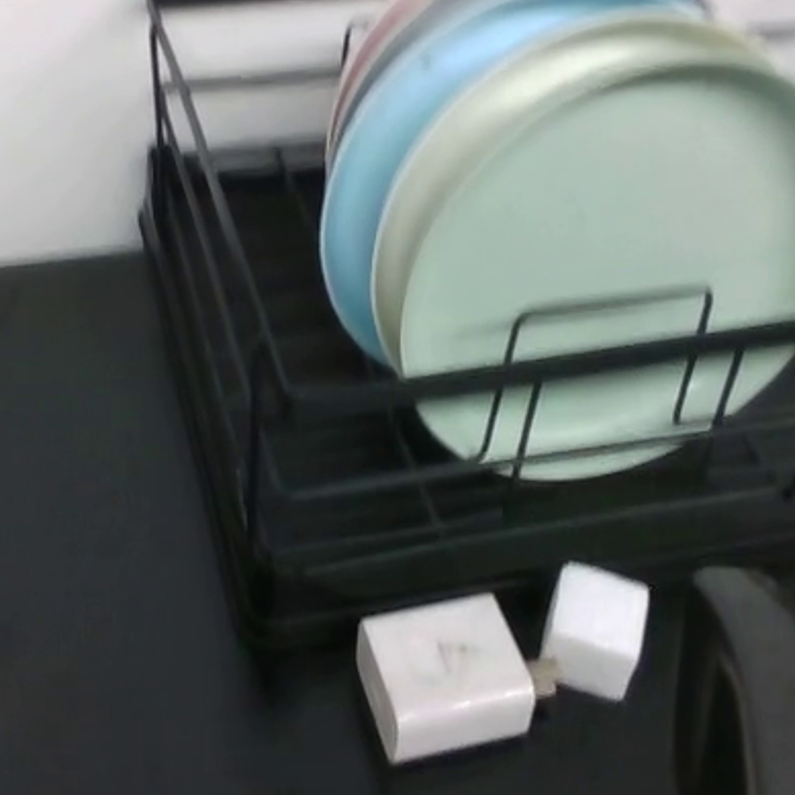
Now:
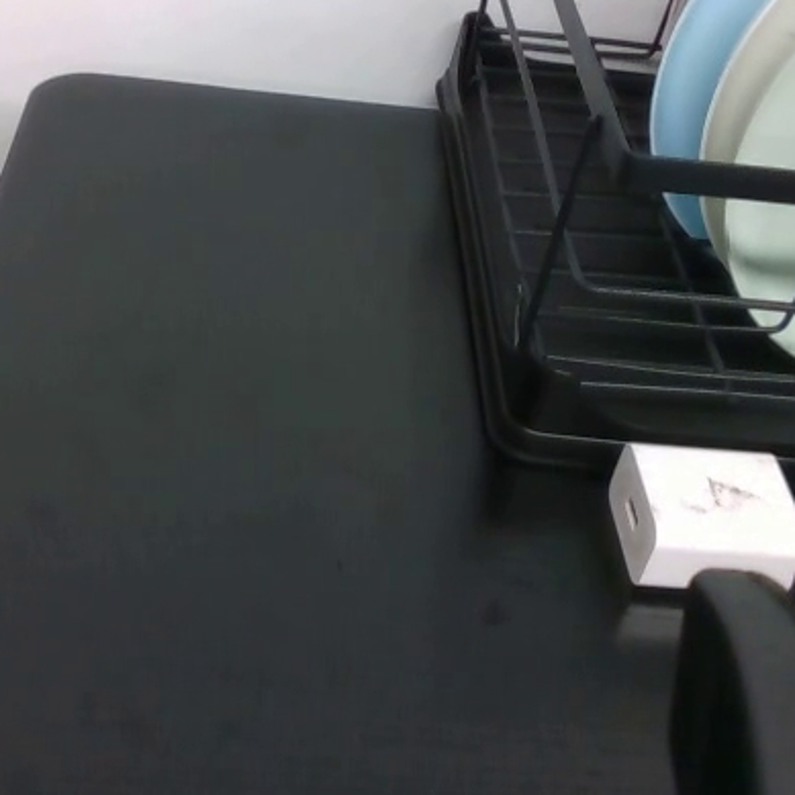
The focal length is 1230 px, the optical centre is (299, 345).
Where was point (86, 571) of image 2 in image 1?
out of view
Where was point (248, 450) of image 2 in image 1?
[1, 719]
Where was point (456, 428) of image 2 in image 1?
[205, 628]
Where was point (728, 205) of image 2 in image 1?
[408, 355]
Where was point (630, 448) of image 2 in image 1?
[363, 626]
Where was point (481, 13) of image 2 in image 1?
[160, 149]
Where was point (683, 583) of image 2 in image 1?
[434, 751]
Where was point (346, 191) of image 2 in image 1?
[63, 369]
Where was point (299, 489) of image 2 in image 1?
[58, 751]
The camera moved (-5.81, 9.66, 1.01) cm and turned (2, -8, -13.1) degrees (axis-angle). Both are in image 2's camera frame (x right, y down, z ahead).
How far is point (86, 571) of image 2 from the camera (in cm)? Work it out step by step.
In image 1: out of view, so can't triangulate
Estimated depth ≈ 41.1 cm
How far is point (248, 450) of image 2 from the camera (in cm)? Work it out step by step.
In image 1: (1, 719)
Lens distortion: small
With the camera's turn undone = (1, 719) rotated by (-2, 8, 13.1) degrees = (95, 698)
Parallax in y = 698 - 450 = 248 px
Pixels from centre = 698 - 345 = 353 px
Depth = (focal length * move down - pixels from centre * move ahead) / parallax = (1230 * 9.66 - 353 * 1.01) / 248 = (11881.8 - 356.53) / 248 = 11525.27 / 248 = 46.5 cm
